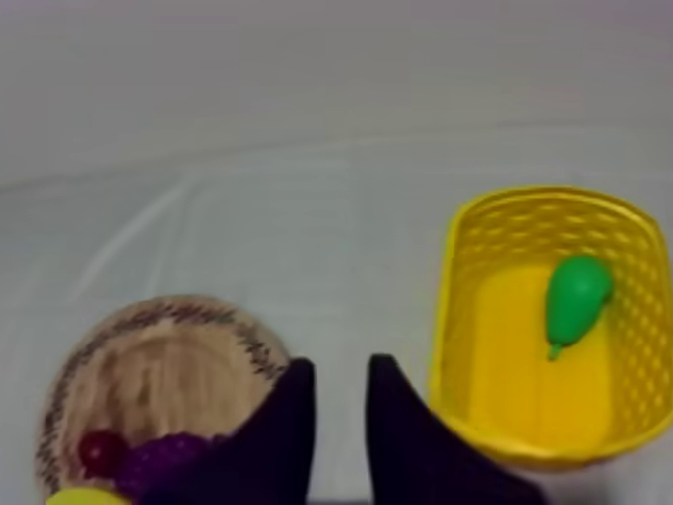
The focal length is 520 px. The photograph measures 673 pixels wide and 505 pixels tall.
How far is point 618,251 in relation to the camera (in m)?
0.41

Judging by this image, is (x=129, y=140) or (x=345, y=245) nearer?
(x=345, y=245)

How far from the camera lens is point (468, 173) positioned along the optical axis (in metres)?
0.56

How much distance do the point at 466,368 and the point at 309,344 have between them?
0.487 ft

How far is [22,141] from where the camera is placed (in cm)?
68.1

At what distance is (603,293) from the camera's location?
0.39 m

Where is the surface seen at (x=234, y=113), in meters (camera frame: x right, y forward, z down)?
(-0.128, 0.628, -0.173)

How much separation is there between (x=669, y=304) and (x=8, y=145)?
86.8 centimetres

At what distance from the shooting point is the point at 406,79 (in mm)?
574

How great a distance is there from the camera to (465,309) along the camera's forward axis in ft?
1.50

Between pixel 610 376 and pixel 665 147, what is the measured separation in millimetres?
315

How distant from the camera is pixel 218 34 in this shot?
0.55m

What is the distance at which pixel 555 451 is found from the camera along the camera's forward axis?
0.29m

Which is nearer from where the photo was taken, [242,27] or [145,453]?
[145,453]

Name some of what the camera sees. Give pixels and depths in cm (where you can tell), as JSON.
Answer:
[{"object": "pear", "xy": [575, 301], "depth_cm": 39.3}, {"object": "yellow basket", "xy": [465, 269]}]

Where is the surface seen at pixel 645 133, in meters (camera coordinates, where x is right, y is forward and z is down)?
(0.379, 0.551, -0.148)

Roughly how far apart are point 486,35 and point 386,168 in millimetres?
191

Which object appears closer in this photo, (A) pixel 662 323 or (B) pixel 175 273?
(A) pixel 662 323
